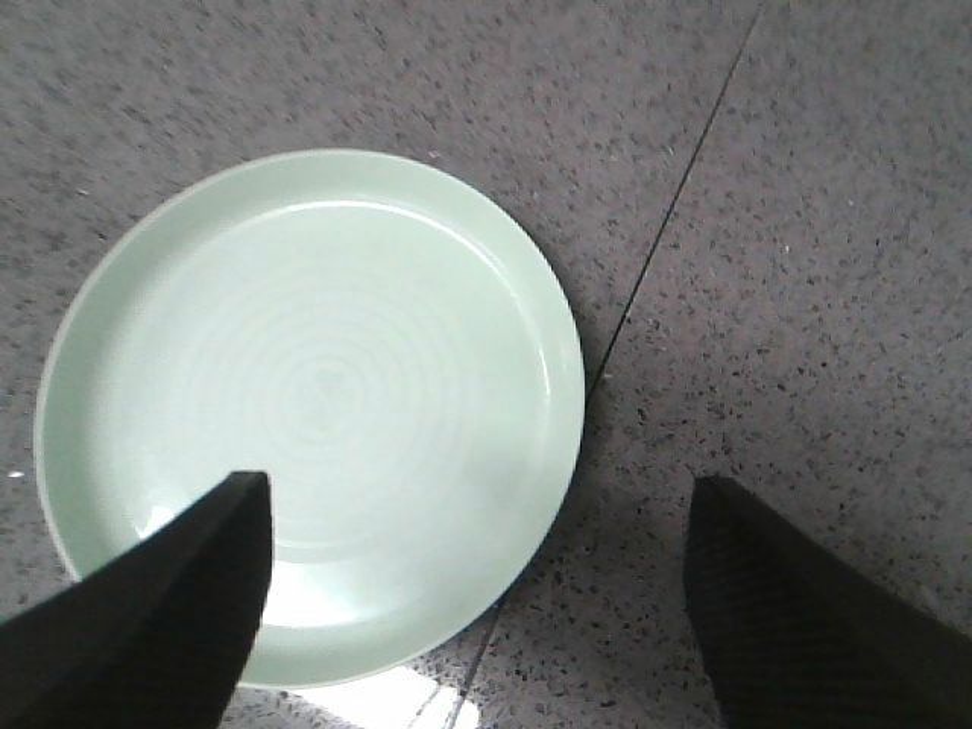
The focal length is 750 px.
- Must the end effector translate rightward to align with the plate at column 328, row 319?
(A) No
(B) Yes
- (A) No
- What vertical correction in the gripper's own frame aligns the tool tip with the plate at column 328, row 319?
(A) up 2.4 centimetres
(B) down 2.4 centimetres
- (B) down 2.4 centimetres
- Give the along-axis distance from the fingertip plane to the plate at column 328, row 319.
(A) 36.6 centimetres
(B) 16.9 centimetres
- (B) 16.9 centimetres
